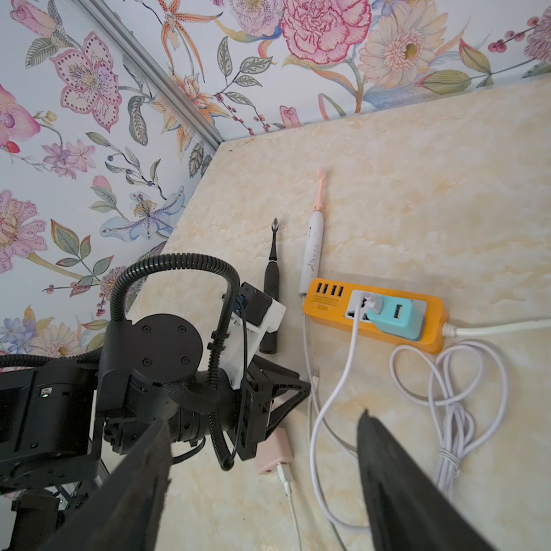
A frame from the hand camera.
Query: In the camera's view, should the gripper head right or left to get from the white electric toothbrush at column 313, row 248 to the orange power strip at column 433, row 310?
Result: right
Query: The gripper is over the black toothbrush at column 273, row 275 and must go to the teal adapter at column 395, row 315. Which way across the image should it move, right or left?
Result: right
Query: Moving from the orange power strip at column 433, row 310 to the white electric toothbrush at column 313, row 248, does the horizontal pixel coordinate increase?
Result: no
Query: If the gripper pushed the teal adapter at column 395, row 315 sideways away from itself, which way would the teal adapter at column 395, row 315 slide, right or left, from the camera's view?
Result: right
